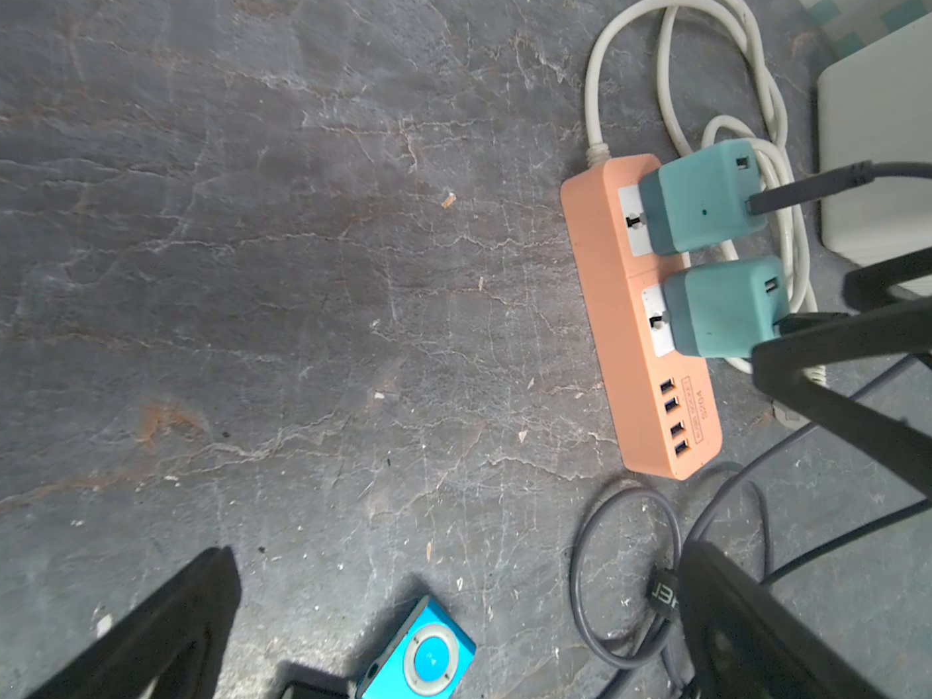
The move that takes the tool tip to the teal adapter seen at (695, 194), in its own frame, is 115 mm to the right, 45 mm up and 151 mm forward.
